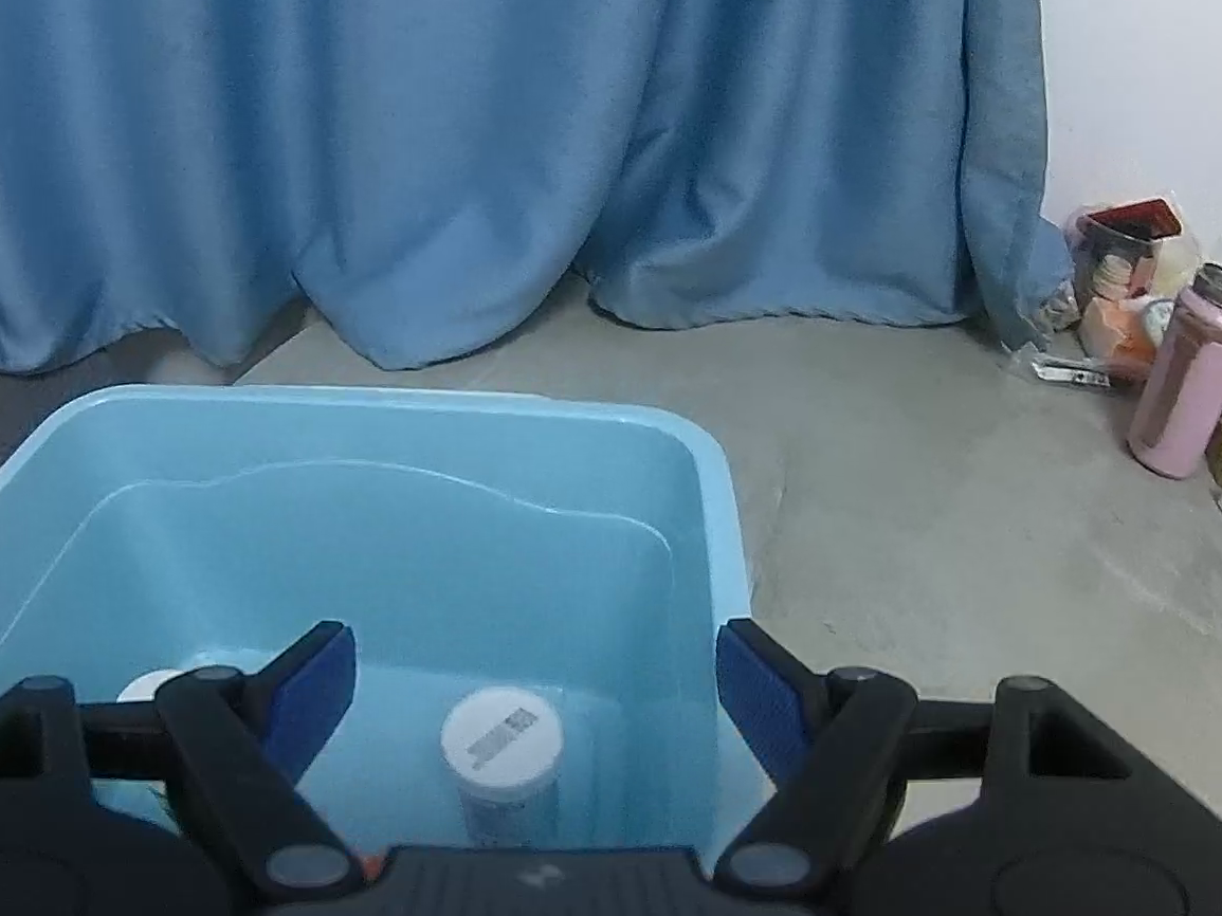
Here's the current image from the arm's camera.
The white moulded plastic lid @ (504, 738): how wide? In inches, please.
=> approximately 1.9 in
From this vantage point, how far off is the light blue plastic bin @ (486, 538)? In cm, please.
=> approximately 36.2 cm
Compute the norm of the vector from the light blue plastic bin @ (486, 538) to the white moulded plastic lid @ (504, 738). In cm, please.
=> approximately 9.8 cm
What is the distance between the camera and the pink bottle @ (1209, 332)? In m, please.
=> approximately 0.470 m
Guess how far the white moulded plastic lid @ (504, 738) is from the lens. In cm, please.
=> approximately 29.6 cm
